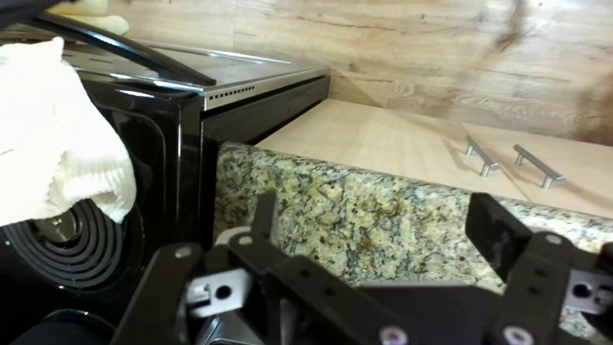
please estimate depth for pixel column 281, row 115
0.678 m.
please estimate depth for pixel column 580, row 113
1.005 m.
please estimate depth for the granite counter at column 345, row 220
0.418 m.
please estimate depth for pixel column 196, row 224
0.430 m.
